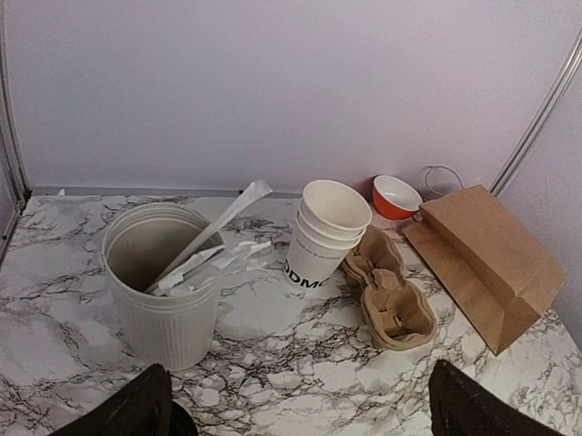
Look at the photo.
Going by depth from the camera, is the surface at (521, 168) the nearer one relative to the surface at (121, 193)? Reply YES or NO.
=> NO
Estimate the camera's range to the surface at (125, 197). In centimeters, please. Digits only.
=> 46.3
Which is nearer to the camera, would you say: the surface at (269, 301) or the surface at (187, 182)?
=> surface at (269, 301)
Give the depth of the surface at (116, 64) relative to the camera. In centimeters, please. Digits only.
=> 35.4
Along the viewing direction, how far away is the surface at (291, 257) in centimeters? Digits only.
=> 40.7
